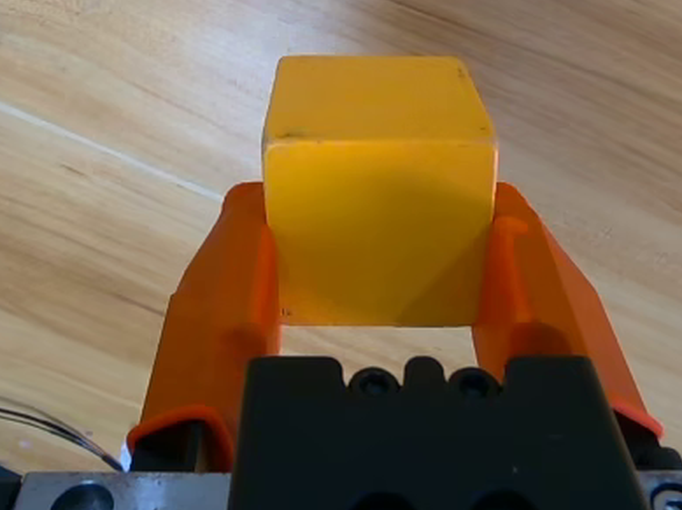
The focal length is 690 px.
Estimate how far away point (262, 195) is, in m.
0.136
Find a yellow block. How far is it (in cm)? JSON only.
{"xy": [377, 144], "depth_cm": 11.8}
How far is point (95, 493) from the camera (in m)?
0.078
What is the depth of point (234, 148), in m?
0.266
